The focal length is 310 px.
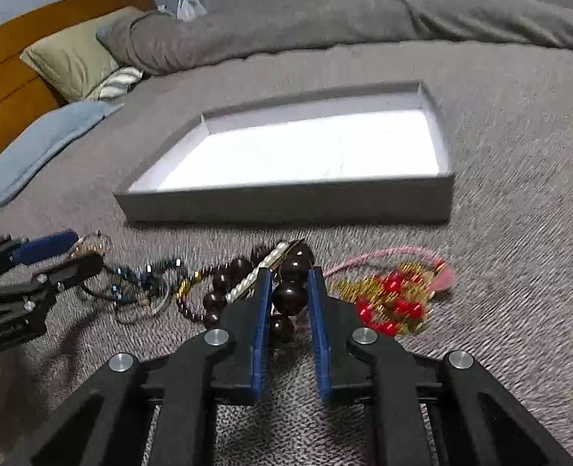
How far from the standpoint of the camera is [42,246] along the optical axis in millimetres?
188

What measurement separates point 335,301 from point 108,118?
859 millimetres

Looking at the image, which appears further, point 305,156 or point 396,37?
point 396,37

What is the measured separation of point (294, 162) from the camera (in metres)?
0.290

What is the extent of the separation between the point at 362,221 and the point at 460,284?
3.16 inches

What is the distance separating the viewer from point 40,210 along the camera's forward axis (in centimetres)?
39.7

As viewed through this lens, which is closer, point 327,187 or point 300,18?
point 327,187

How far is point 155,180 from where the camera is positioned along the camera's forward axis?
0.323 metres

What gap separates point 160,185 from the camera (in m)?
0.327

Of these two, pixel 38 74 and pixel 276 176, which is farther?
pixel 38 74

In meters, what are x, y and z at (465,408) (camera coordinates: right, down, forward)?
(0.040, 0.041, 0.053)

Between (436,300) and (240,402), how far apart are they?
0.114 m

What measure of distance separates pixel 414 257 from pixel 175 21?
1367 mm

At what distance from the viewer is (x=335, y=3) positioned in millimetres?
661

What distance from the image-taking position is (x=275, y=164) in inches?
11.72

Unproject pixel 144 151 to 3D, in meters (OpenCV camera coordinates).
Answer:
(-0.221, -0.122, 0.432)

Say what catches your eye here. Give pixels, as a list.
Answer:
- bead bracelet [291,293]

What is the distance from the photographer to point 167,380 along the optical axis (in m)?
0.065
